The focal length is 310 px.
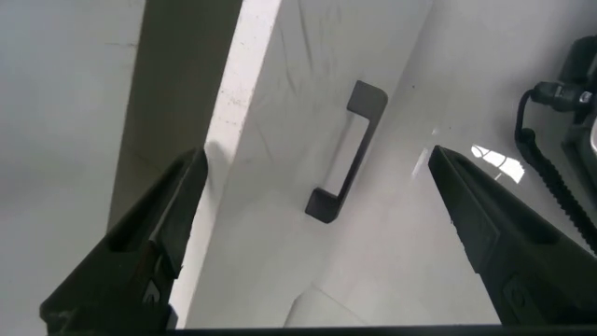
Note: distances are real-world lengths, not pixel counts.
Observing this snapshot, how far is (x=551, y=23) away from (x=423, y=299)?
21.19 inches

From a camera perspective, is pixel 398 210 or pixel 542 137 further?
pixel 398 210

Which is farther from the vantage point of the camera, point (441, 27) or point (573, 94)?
point (441, 27)

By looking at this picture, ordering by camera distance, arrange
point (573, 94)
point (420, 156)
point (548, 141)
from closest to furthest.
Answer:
point (573, 94)
point (548, 141)
point (420, 156)

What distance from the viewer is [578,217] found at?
1.398ft

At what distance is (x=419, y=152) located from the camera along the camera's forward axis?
0.603 metres

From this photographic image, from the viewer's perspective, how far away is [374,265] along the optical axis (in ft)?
2.181

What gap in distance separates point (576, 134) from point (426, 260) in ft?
1.187

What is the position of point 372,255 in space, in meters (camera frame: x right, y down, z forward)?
(0.163, 0.177, 0.665)

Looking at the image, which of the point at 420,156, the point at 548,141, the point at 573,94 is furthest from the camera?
the point at 420,156

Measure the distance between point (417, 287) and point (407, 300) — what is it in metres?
0.037

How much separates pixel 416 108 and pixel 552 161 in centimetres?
23.3

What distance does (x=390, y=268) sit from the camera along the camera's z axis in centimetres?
65.0

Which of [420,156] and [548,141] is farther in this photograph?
[420,156]

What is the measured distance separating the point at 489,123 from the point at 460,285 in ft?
1.010

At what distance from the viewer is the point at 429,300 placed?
2.030 feet

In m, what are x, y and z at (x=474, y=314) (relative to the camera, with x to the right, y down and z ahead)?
(0.339, 0.269, 0.583)

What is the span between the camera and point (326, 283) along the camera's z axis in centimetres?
72.4

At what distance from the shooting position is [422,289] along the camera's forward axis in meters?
0.623

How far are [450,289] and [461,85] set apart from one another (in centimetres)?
39.0

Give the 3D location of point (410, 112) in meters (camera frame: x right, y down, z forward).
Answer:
(0.224, -0.119, 0.605)

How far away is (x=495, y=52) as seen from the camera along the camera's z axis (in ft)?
1.744

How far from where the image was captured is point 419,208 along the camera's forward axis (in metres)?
0.612
